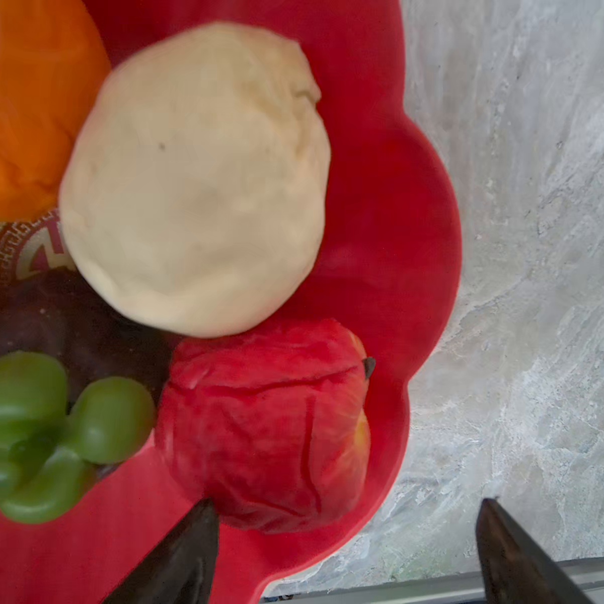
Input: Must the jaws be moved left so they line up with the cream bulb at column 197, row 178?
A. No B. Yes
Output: B
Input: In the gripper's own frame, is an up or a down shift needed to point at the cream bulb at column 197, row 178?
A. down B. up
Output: B
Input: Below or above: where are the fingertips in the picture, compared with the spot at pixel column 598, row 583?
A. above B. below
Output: A
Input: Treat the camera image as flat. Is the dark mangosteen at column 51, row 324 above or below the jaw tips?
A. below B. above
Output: B
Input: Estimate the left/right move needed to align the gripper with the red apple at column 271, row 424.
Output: 0.7 inches left
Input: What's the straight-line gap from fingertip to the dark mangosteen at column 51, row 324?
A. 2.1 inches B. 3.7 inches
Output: B
